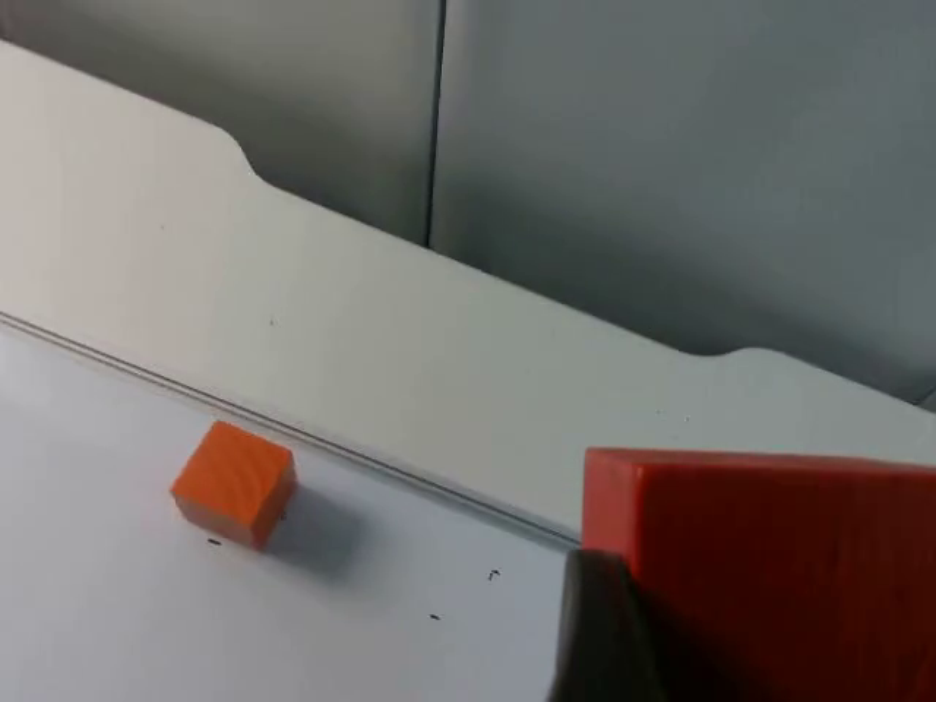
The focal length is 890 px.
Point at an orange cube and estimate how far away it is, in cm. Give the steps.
Position in the image: (236, 486)
Edge pixels: (188, 460), (283, 507)
Size in the image = sqrt((283 - 188)^2 + (507 - 460)^2) = 106 px
True size: about 6.2 cm
Depth = focal length * true size / size in the image = 890 * 6.2 / 106 = 52.1 cm
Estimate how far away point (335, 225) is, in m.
0.650
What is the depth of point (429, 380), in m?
0.601
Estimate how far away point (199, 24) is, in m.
0.636
